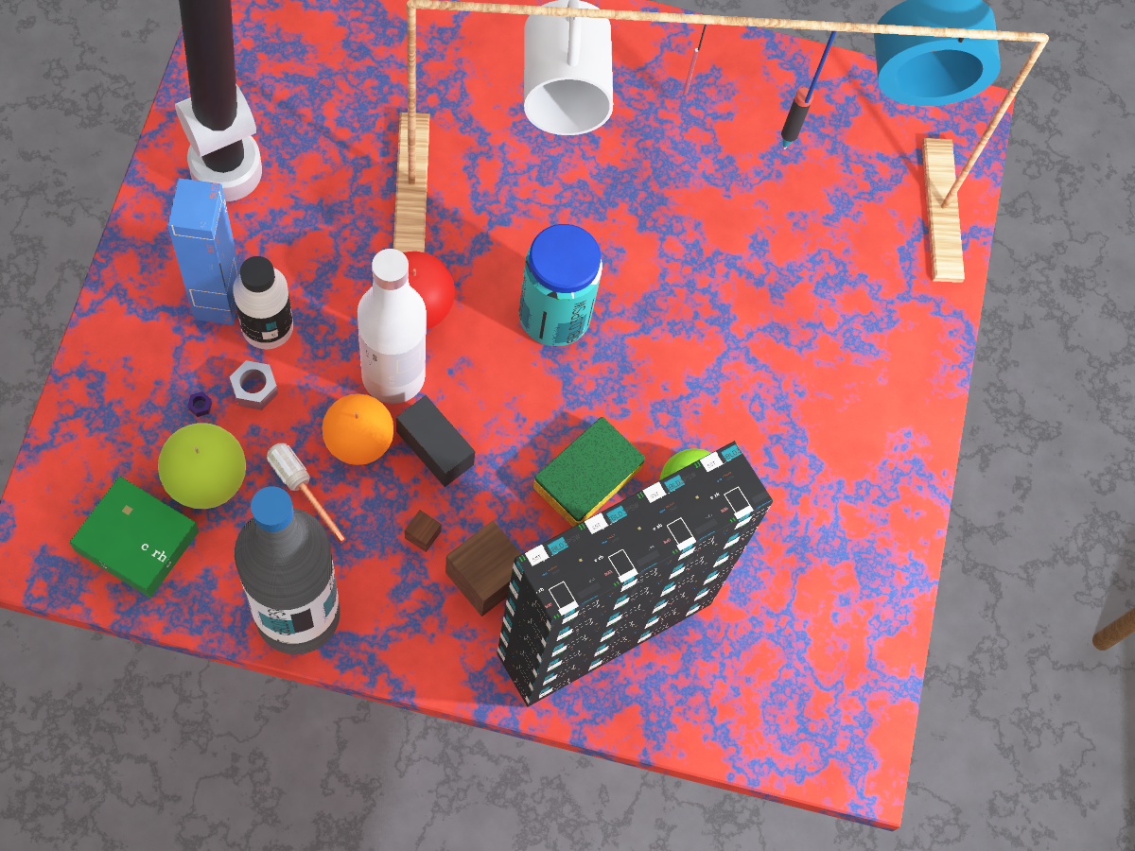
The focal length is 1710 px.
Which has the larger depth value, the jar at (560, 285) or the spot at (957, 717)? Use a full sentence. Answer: Of the jar at (560, 285) and the spot at (957, 717), the one sitting further away is the spot at (957, 717).
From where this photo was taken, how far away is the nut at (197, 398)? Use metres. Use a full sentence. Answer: The distance from the camera to the nut at (197, 398) is 1.6m.
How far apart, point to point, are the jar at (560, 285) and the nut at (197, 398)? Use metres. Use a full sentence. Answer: In the real scene, the jar at (560, 285) and the nut at (197, 398) are separated by 0.4m, point to point.
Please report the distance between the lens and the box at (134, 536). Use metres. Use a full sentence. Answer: The range from the camera to the box at (134, 536) is 1.5m.
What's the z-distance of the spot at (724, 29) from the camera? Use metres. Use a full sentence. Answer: The distance from the camera to the spot at (724, 29) is 1.8m.
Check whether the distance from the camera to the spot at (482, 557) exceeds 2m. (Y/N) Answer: N
